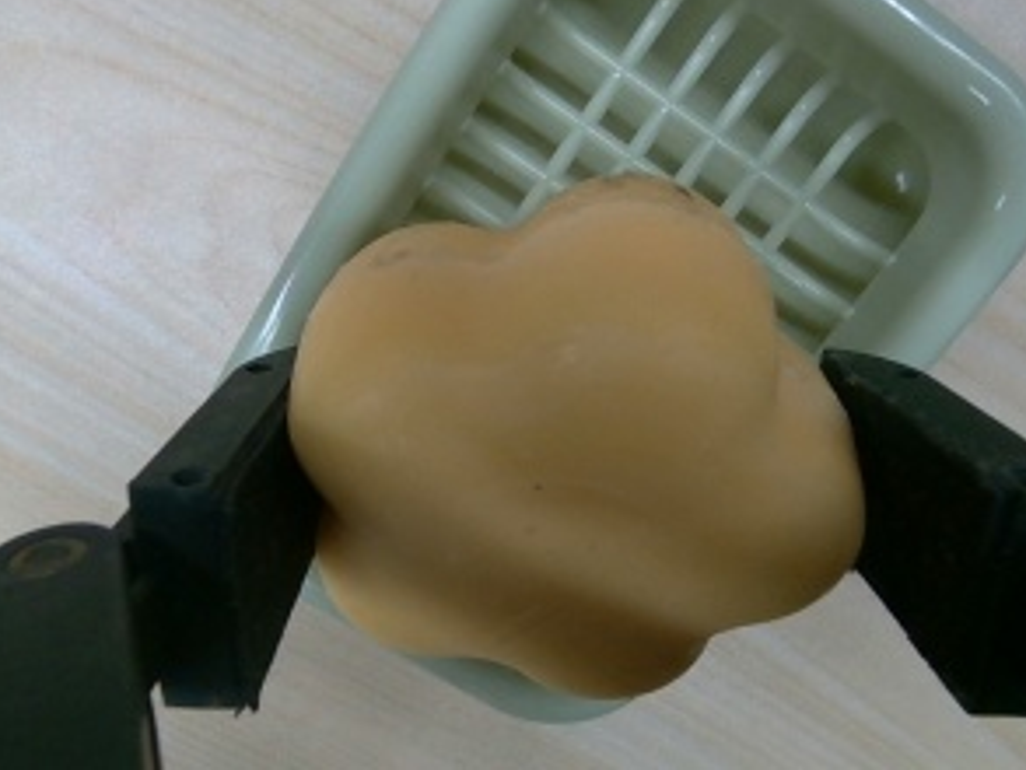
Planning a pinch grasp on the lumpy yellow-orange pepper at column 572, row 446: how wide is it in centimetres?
5.7 cm.
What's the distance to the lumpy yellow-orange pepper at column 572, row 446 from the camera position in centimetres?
7.1 cm.
